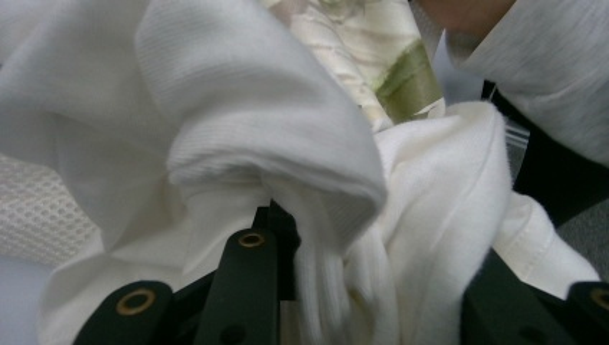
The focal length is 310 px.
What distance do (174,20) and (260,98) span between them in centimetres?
2.7

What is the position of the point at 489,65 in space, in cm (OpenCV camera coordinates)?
(11.2, -6.5, 18.8)

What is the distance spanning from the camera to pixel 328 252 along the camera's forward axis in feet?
0.24

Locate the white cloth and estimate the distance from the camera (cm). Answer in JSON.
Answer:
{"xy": [275, 137], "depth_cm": 7.1}

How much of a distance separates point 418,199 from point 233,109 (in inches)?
1.92

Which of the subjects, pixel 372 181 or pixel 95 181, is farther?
pixel 95 181

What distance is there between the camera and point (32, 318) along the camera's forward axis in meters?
0.13

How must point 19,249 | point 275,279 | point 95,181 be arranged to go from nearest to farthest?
point 275,279 → point 95,181 → point 19,249

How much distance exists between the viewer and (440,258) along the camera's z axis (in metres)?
0.06

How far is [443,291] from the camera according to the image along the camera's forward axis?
0.198 ft

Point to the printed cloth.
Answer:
(381, 59)

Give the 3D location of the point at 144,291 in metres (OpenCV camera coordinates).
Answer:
(-0.032, 0.023, 0.061)

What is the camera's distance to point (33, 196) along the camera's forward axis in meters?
0.15

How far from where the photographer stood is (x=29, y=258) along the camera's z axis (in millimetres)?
154

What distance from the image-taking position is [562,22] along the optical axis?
0.16 m

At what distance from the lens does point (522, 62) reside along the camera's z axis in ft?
0.59

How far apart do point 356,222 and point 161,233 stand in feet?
0.30

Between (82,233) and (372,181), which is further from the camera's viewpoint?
(82,233)

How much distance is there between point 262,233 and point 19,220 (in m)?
0.15

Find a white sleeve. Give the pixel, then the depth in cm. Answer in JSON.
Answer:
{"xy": [546, 65], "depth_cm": 17.6}
